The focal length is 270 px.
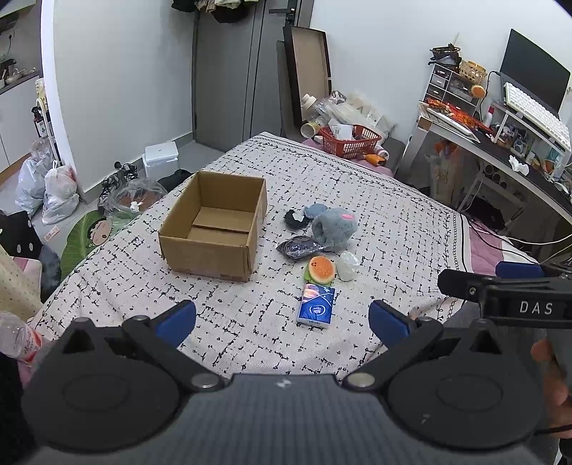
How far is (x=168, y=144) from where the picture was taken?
4.667 feet

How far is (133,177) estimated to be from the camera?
1.236 meters

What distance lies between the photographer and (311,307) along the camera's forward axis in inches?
16.05

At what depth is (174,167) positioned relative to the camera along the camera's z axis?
135.5 centimetres

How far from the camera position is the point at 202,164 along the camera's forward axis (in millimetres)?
1568

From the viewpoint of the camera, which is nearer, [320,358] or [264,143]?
[320,358]

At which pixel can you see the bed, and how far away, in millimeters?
[393,200], 682 millimeters

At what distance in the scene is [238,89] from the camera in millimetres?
1375

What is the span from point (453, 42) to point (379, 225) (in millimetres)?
891

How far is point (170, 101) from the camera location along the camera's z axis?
140.7 cm

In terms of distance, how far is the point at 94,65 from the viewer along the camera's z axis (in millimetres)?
828

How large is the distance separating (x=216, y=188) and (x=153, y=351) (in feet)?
1.690

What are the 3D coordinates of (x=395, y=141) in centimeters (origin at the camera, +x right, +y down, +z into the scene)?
(51.7, -44.6, 109.3)

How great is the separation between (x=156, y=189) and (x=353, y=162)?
0.950 metres

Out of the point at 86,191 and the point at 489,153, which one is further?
the point at 86,191

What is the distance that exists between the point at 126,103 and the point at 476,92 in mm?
1651

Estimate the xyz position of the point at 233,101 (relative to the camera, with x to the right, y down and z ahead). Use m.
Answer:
(-0.302, -0.829, 1.444)

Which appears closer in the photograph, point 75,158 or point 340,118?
point 340,118
